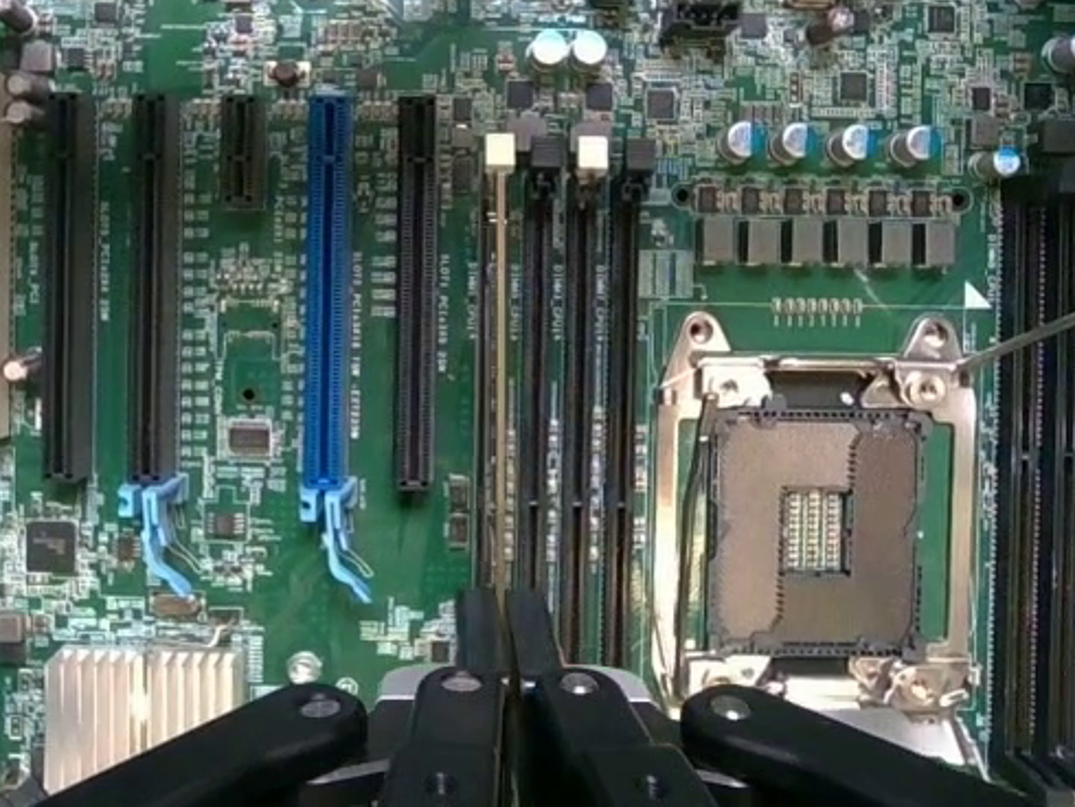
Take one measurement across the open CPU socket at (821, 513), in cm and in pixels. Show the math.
True size ~ 7.7 cm
Endpoints: (654, 512), (972, 515)
Size in pixels = sqrt((972 - 654)**2 + (515 - 512)**2) = 318 px
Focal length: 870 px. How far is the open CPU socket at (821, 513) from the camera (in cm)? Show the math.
Distance from the camera = focal length * true size / size in pixels = 870 * 7.7 / 318 = 21.1 cm
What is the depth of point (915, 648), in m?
0.205
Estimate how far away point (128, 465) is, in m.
0.204
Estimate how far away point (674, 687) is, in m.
0.204
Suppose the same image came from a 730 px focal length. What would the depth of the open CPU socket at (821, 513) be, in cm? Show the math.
Distance from the camera = focal length * true size / size in pixels = 730 * 7.7 / 318 = 17.7 cm
